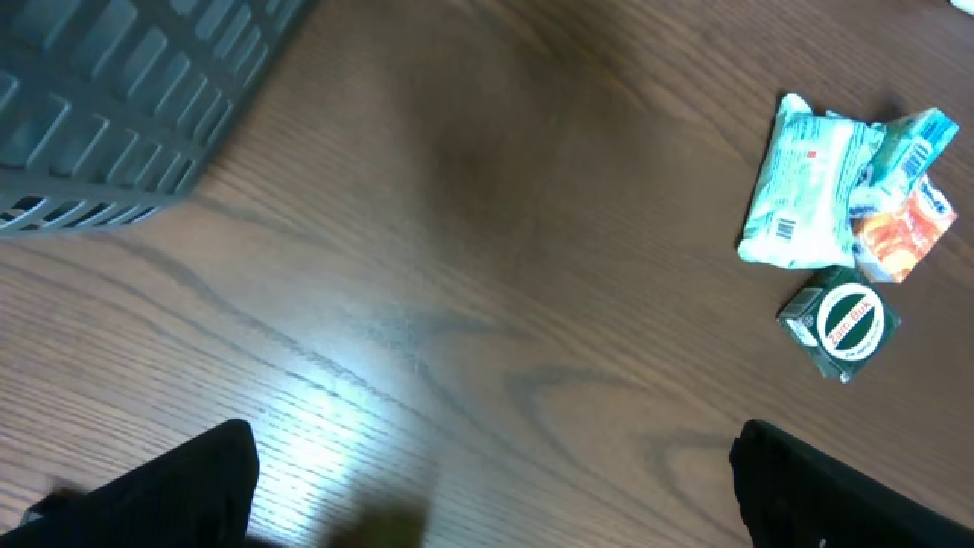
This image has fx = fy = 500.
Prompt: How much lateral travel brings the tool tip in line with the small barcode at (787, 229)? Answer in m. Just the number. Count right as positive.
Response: +0.207

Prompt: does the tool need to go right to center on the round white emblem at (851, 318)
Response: Yes.

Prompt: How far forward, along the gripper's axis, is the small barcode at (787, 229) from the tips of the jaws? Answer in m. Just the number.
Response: 0.252

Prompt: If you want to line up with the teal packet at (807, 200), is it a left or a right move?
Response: right

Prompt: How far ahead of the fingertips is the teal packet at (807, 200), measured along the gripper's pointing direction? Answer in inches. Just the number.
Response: 10.2

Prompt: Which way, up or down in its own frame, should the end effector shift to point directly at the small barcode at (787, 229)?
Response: down

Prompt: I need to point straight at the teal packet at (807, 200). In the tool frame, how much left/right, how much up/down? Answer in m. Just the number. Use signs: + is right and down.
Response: [+0.220, +0.031]

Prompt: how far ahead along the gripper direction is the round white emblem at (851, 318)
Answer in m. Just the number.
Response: 0.234

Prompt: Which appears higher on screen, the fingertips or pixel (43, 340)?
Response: Pixel (43, 340).

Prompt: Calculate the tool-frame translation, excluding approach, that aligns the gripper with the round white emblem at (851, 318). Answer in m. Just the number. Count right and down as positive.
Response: [+0.261, +0.112]

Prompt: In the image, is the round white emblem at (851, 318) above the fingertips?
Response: Yes.

